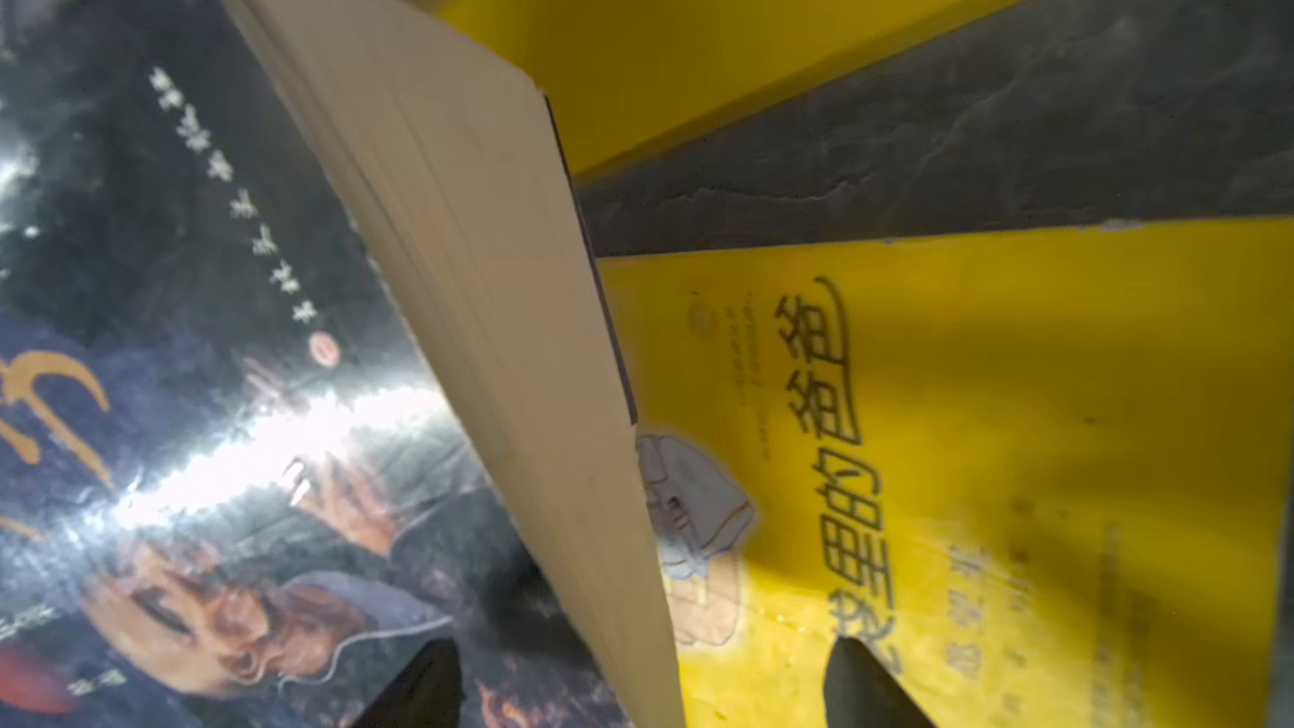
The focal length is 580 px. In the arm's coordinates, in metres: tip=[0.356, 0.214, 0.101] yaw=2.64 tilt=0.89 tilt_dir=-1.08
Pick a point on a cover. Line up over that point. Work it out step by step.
Cover: at (155, 505)
Going straight down, the gripper lands at: (818, 564)
Gap right in the image ≈ -0.074 m
Gap up in the image ≈ 0.022 m
Image right, in the arm's axes = (cos(yaw), sin(yaw)) = (cos(2.64), sin(2.64)) = (-0.877, 0.481)
Image up, in the arm's axes = (-sin(yaw), cos(yaw)) = (-0.481, -0.877)
Move = gap right × image right + gap up × image up = -0.074 × (-0.877, 0.481) + 0.022 × (-0.481, -0.877) = (0.054, -0.055) m
New position = tip + move = (0.356, 0.214) + (0.054, -0.055) = (0.410, 0.159) m
Distance to move = √(0.054² + (-0.055)²) = 0.077 m
Lined up to begin with (within 0.02 m)? 0.077 ≥ 0.02, so no
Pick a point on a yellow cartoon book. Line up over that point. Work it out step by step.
Yellow cartoon book: at (965, 440)
Going straight down, the gripper lands at: (818, 564)
Gap right in the image ≈ 0.032 m
Gap up in the image ≈ 0.033 m
Image right, in the arm's axes = (cos(yaw), sin(yaw)) = (cos(2.64), sin(2.64)) = (-0.877, 0.481)
Image up, in the arm's axes = (-sin(yaw), cos(yaw)) = (-0.481, -0.877)
Move = gap right × image right + gap up × image up = 0.032 × (-0.877, 0.481) + 0.033 × (-0.481, -0.877) = (-0.044, -0.014) m
New position = tip + move = (0.356, 0.214) + (-0.044, -0.014) = (0.312, 0.200) m
Distance to move = √((-0.044)² + (-0.014)²) = 0.046 m
Lined up to begin with (within 0.02 m)? 0.046 ≥ 0.02, so no
